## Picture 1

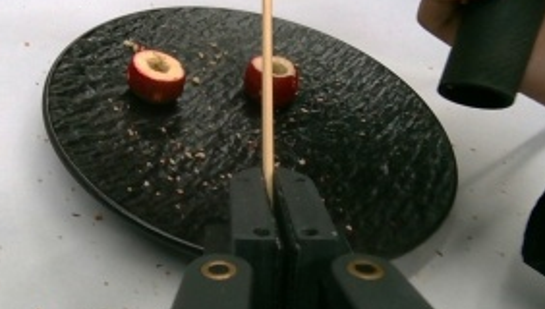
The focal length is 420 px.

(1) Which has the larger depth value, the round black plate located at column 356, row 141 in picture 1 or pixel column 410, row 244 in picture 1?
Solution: It's the round black plate located at column 356, row 141 in picture 1.
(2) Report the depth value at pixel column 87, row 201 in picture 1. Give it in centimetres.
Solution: The camera is 17 cm from pixel column 87, row 201 in picture 1.
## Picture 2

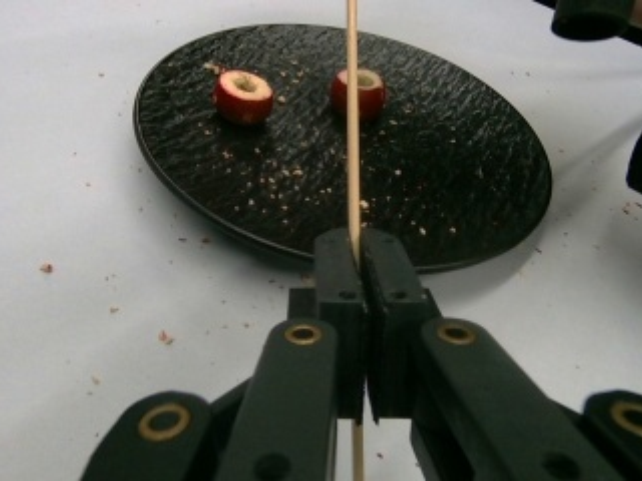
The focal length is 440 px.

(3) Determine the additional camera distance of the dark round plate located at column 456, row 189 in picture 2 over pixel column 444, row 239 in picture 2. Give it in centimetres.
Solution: About 3 cm further away.
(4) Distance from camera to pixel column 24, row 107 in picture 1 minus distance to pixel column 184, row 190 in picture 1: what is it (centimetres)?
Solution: Pixel column 24, row 107 in picture 1 sits 3 cm further back.
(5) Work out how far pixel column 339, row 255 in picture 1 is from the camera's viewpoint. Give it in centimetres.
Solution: The camera is 8 cm from pixel column 339, row 255 in picture 1.
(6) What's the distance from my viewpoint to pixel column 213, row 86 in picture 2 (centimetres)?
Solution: Maybe 24 cm.
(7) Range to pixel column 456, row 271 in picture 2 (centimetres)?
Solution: Roughly 19 cm.
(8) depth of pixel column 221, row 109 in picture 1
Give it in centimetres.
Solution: About 23 cm from the camera.
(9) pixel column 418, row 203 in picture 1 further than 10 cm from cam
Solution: Yes
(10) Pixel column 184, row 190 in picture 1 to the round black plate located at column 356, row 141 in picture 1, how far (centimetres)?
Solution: Best guess: 11 cm.
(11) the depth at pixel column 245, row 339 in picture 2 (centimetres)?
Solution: 15 cm, roughly.
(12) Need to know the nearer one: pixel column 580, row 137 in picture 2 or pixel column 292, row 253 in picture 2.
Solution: Pixel column 292, row 253 in picture 2 is closer to the camera.
